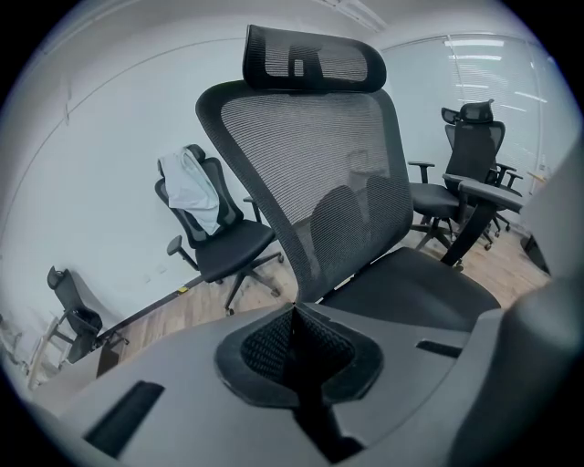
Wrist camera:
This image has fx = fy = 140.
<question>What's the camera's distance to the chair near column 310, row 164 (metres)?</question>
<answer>0.245 m</answer>
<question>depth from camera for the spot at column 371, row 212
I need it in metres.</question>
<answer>0.319 m</answer>
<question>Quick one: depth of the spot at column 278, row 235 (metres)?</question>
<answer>0.240 m</answer>
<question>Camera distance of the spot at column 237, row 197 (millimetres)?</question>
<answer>1069 mm</answer>
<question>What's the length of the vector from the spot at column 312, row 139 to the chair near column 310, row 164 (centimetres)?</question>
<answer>5.4 cm</answer>
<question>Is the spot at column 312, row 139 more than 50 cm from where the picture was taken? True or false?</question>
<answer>False</answer>
